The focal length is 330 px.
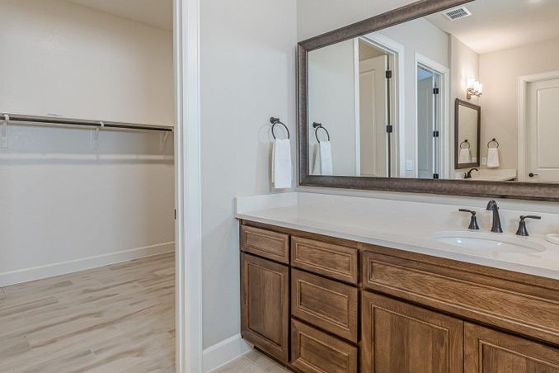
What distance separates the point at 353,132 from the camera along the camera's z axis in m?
2.15

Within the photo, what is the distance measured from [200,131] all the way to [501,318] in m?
1.67

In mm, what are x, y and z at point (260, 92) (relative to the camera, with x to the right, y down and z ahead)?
(-120, -653, 2243)

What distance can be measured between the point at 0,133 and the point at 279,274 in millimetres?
3078

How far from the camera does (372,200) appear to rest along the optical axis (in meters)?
2.03

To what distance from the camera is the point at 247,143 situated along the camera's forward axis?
2.20 metres

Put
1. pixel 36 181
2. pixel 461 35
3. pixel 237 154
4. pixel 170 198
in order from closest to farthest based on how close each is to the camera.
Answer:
pixel 461 35, pixel 237 154, pixel 36 181, pixel 170 198

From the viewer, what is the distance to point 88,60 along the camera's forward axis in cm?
372

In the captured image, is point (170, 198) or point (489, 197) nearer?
point (489, 197)

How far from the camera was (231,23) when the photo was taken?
2.06m

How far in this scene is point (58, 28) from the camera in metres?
3.51

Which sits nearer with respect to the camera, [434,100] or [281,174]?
[434,100]

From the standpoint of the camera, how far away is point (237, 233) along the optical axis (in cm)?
220

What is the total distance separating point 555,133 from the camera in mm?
1336

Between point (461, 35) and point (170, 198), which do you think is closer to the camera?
point (461, 35)

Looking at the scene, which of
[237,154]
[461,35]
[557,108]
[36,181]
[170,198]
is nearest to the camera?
[557,108]

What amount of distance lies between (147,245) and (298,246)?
3.09 meters

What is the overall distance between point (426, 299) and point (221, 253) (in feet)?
4.11

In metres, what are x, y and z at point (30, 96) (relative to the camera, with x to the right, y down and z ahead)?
(-2.43, -0.90, 3.40)

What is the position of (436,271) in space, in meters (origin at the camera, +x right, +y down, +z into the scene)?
(0.60, 0.32, 1.24)

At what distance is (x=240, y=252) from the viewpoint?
219cm

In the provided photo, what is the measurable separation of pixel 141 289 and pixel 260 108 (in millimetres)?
2161

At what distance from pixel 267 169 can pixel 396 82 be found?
40.5 inches
